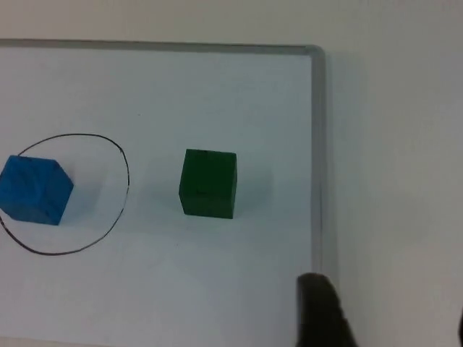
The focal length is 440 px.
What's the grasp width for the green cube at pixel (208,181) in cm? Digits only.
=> 5.1
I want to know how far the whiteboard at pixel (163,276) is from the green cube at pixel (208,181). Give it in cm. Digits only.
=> 10.0
